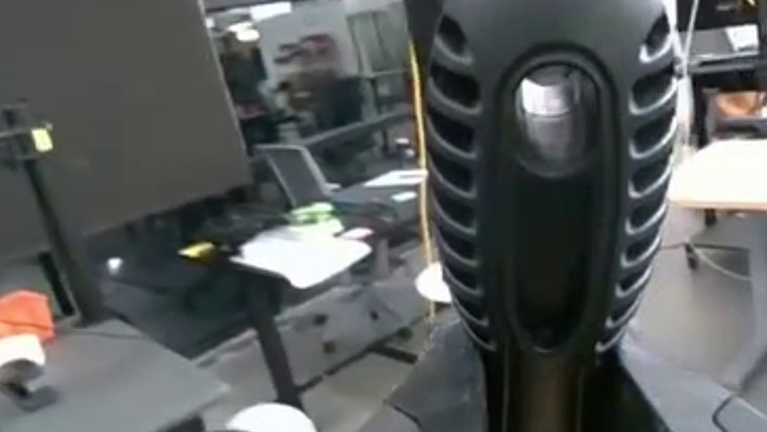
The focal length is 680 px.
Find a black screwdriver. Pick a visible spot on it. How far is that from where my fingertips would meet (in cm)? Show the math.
Where the fingertips would meet: pixel (538, 343), depth: about 10.9 cm
Black screwdriver: pixel (555, 60), depth: about 7.0 cm
Ahead = object depth - fingertip depth = 7.0 - 10.9 = -3.9 cm
Right of the fingertips: about -0.2 cm
Down from the fingertips: about -3.6 cm
Straight-line distance = sqrt(ahead^2 + right^2 + down^2) = sqrt((-3.9)^2 + (-0.2)^2 + (-3.6)^2) = 5.3 cm
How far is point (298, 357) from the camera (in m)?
3.250
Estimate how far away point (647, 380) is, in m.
0.079
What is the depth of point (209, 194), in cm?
325.4
